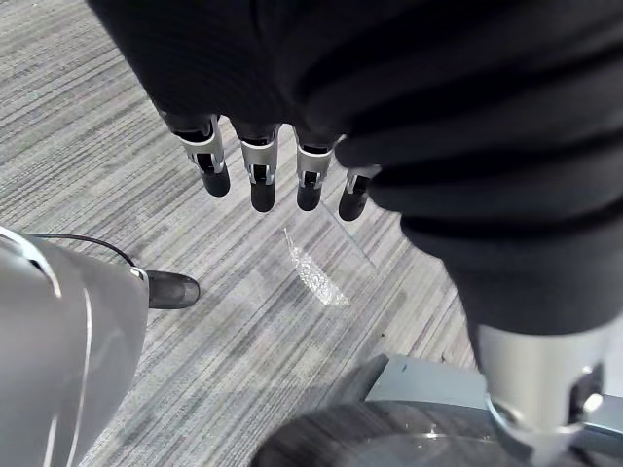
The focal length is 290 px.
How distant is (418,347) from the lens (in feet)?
2.46

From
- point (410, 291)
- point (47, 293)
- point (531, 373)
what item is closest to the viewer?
point (531, 373)

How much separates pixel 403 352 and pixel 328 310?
0.23 metres

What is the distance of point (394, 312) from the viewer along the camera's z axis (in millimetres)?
737

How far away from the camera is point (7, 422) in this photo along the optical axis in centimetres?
11.8

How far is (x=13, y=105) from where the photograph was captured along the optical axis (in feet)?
1.63

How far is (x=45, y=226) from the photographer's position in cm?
48.9

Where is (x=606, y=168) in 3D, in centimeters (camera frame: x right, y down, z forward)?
(4.5, -1.2, 4.5)

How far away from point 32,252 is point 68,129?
0.52 meters

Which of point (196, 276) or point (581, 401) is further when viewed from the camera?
point (196, 276)

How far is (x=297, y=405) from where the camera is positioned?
60.2 centimetres

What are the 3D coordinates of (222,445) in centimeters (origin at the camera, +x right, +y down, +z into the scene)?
(-17.4, 36.6, 53.6)

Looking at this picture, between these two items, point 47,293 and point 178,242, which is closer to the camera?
point 47,293

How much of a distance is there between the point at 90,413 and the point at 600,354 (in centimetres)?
22.6

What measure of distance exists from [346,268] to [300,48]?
0.65m

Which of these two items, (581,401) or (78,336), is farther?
(78,336)

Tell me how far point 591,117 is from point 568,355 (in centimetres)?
5.1

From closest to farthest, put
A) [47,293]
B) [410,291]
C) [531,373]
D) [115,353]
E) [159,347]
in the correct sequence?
[531,373], [47,293], [115,353], [159,347], [410,291]

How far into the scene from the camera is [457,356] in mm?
801

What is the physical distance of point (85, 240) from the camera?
1.657 ft

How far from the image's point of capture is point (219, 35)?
0.208ft

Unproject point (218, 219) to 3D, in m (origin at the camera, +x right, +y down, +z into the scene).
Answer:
(-0.203, -0.050, 0.597)

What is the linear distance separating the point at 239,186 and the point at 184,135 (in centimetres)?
51.7
